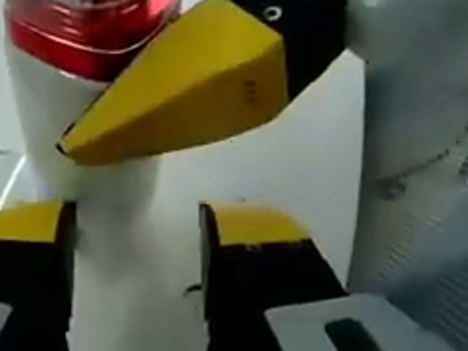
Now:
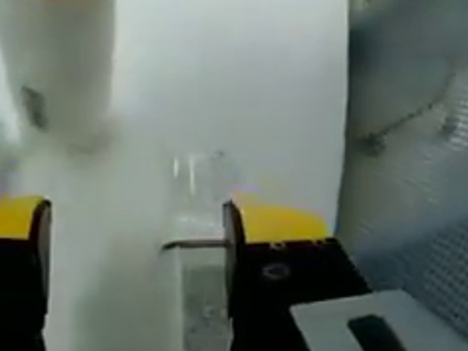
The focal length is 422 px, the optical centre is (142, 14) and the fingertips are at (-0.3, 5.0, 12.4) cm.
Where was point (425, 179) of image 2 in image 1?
[442, 216]
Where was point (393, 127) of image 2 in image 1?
[416, 170]
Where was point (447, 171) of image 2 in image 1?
[463, 207]
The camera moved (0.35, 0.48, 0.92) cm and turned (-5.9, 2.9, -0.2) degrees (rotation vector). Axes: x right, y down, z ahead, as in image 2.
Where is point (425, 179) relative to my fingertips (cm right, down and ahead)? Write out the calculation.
In image 1: (442, 216)
Lens distortion: too large to triangulate
Depth by eye ≈ 16.0 cm
Right of the camera ≈ 13.8 cm
Down from the camera ≈ 8.0 cm
Offset = (right, down, depth) - fingertips = (13.8, 8.0, 16.0) - (-0.3, 5.0, 12.4) = (14.1, 3.0, 3.6) cm
Would the fingertips close on that exact spot? no
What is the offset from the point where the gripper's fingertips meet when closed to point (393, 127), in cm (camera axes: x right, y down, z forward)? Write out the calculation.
In image 1: (416, 170)
Lens distortion: too large to triangulate
Depth by eye ≈ 19.3 cm
Right of the camera ≈ 13.6 cm
Down from the camera ≈ 6.1 cm
Offset = (right, down, depth) - fingertips = (13.6, 6.1, 19.3) - (-0.3, 5.0, 12.4) = (13.9, 1.1, 6.9) cm
Would the fingertips close on that exact spot? no
